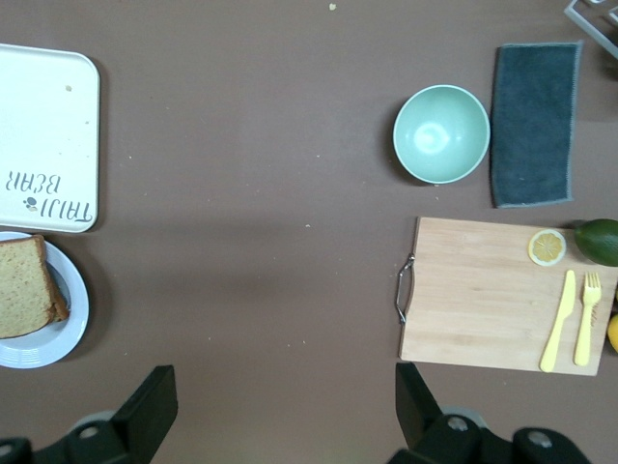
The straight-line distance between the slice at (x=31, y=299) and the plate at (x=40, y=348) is 0.10 m.
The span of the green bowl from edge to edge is 0.13 m.
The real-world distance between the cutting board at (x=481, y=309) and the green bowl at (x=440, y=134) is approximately 0.28 m.
